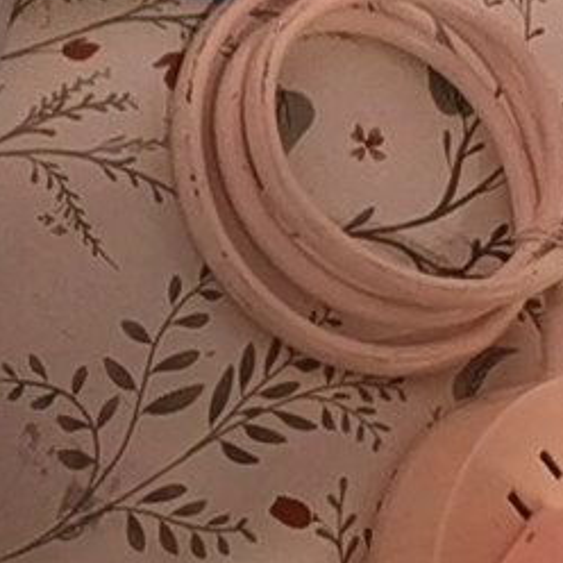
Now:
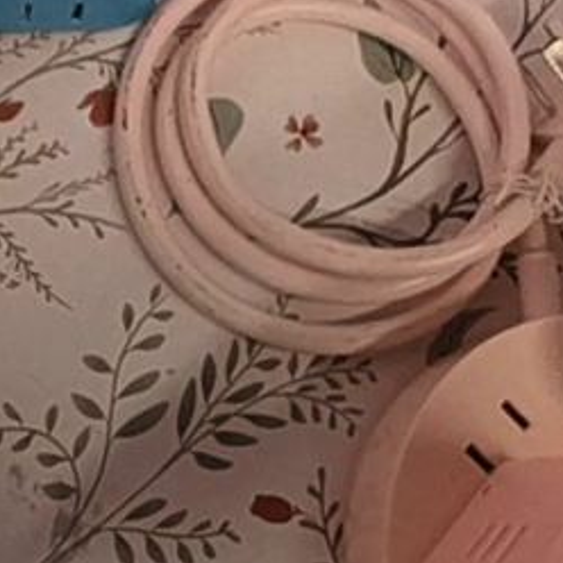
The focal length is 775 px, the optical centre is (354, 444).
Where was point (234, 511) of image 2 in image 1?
[254, 510]
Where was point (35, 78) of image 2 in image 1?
[114, 24]
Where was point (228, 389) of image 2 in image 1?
[264, 383]
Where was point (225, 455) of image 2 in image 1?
[253, 450]
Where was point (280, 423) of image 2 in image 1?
[310, 426]
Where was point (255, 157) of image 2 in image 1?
[318, 157]
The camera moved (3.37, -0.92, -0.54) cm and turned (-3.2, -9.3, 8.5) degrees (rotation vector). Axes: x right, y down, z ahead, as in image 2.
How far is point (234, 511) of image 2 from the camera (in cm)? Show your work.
Match in image 1: (254, 510)
Lens distortion: small
With the camera's turn undone = (254, 510) rotated by (3.2, 9.3, -8.5) degrees = (388, 471)
Parallax in x = 388 - 234 = 154 px
Pixels from centre = 388 - 354 = 34 px
Depth = (focal length × move right - pixels from centre × move ahead) / parallax = (775 × 3.37 - 34 × (-0.54)) / 154 = (2611.75 - (-18.36)) / 154 = 2630.11 / 154 = 17.1 cm
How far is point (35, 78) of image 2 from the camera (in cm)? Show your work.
Match in image 1: (114, 24)
Lens distortion: too large to triangulate
Depth by eye ≈ 16.5 cm
